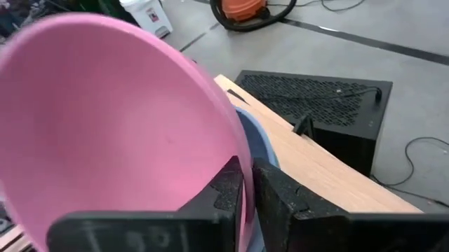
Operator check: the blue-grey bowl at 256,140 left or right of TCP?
right
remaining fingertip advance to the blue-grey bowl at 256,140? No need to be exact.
0.07 meters
